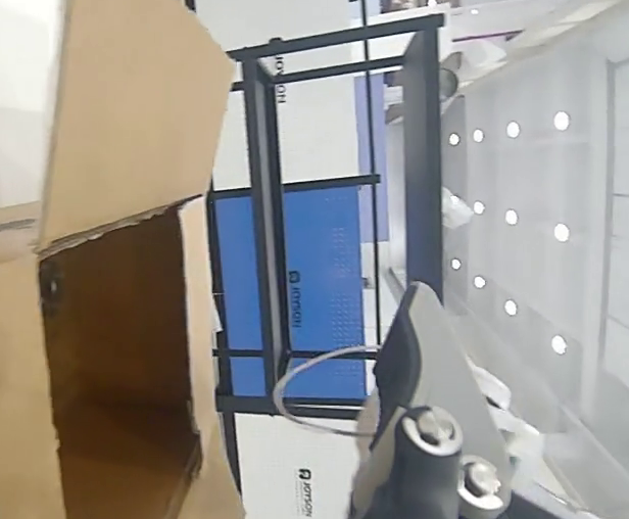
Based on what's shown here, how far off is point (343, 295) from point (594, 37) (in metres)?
3.99

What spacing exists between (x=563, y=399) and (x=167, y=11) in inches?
260.60

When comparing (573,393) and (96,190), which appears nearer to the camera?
(96,190)

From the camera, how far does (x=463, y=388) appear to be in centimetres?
10.4

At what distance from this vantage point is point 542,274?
623.4 centimetres

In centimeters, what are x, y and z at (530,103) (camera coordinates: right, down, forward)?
(231.9, -171.4, 619.1)

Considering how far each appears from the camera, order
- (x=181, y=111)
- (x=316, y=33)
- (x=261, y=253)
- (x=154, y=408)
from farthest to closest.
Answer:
(x=316, y=33)
(x=261, y=253)
(x=154, y=408)
(x=181, y=111)

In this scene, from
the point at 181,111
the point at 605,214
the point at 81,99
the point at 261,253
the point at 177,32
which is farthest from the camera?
the point at 605,214

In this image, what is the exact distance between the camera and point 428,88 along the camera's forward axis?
99.2 cm

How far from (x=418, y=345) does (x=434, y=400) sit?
1.4 centimetres

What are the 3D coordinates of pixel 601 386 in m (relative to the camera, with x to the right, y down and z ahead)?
(2.786, 1.261, 5.647)

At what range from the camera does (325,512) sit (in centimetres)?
362.7

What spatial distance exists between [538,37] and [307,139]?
333.4cm

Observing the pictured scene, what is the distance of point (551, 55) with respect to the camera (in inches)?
232.14

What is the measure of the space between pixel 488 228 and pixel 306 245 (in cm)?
375.4

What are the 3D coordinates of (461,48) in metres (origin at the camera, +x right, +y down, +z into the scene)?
(1.478, -2.181, 5.645)

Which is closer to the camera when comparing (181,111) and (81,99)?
(81,99)

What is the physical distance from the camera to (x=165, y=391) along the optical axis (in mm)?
472

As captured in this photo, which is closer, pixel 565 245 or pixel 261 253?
pixel 261 253

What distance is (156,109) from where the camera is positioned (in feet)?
0.80

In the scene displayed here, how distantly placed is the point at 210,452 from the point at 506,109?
21.639ft

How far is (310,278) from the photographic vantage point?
340.1cm

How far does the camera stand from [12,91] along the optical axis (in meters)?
0.39
